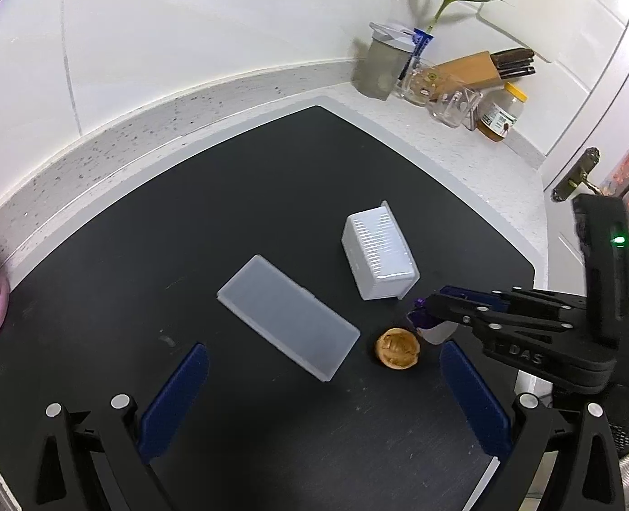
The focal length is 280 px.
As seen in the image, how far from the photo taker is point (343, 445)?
165 mm

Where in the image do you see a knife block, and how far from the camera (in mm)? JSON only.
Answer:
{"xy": [481, 69], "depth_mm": 450}

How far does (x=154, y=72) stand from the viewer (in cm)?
21.9

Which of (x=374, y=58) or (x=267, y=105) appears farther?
(x=374, y=58)

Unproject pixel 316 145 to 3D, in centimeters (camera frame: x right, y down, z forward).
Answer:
(0.2, -14.8, 35.3)

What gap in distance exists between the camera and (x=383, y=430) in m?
0.18

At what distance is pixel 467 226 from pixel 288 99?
0.34 m

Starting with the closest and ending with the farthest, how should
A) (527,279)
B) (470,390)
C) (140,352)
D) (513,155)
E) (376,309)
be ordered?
(470,390) → (140,352) → (376,309) → (527,279) → (513,155)

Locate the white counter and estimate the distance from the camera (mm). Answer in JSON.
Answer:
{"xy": [481, 153], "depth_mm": 513}

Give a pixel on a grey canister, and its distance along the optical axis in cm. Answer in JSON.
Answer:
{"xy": [379, 71], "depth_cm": 46.2}

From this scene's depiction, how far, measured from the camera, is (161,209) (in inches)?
9.47

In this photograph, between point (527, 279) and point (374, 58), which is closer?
point (527, 279)

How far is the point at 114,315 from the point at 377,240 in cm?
22.3

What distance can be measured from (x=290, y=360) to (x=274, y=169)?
0.21 meters

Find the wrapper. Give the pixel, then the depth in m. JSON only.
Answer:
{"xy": [434, 334], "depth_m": 0.209}

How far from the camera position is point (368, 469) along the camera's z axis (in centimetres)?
15.6

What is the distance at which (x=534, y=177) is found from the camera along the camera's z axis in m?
0.57

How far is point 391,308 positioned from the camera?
23.9 centimetres

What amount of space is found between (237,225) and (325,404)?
172 mm

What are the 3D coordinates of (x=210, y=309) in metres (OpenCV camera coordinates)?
(-0.080, 0.041, 0.201)

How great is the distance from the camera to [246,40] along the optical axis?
0.28 metres
